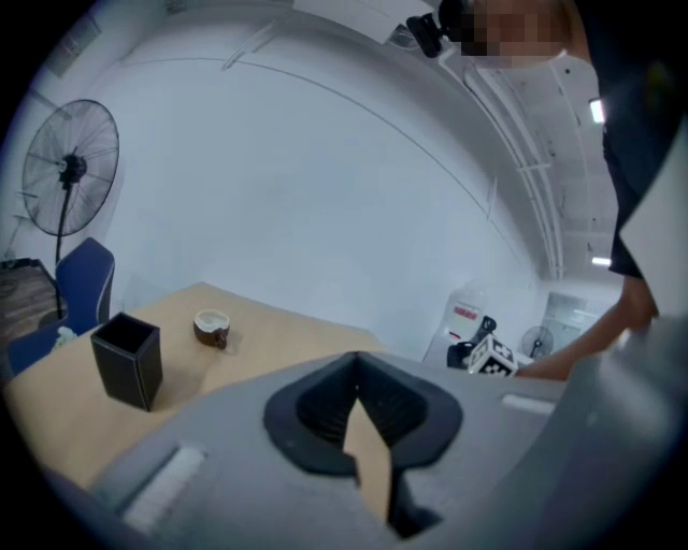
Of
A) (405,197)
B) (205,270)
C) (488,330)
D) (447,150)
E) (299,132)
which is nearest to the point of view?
(205,270)

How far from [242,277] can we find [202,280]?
22.2cm

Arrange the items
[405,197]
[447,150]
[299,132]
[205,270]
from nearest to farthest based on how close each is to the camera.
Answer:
1. [205,270]
2. [299,132]
3. [405,197]
4. [447,150]

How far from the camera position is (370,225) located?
96.5cm

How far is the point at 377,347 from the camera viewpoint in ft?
2.695

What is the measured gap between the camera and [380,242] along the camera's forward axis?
1002 mm

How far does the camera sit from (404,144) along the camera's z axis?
991 mm

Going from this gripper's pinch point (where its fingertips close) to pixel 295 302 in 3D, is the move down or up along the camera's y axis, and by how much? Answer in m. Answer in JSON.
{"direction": "down", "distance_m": 0.108}

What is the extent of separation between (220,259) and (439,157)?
68.93 inches

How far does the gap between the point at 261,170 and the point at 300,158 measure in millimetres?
222

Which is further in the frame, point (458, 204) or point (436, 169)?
point (458, 204)

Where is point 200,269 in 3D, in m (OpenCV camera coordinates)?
(-0.783, -0.021, 0.660)

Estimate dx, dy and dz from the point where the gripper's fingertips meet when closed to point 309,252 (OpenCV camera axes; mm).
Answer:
(-240, -164, 747)

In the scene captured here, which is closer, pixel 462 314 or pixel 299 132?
pixel 299 132

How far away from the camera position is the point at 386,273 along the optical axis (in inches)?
41.10

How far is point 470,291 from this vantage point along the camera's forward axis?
119.6cm

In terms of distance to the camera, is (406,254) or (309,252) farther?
(406,254)

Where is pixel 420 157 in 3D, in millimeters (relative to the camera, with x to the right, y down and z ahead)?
(538, -908, 1053)

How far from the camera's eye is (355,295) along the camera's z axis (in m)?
0.984

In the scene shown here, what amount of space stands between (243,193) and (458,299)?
171.2 centimetres

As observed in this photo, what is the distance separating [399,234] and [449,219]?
0.574 metres

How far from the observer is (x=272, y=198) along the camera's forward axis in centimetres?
75.5

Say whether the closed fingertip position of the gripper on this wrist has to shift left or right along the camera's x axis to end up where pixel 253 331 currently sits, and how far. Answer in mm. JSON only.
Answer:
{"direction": "left", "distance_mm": 350}

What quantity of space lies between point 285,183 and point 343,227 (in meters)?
0.403

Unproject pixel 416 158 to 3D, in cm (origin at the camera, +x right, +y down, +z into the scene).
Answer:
(49.3, -87.9, 103.9)

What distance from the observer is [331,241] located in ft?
2.933

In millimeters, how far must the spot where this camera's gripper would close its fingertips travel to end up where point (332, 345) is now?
602
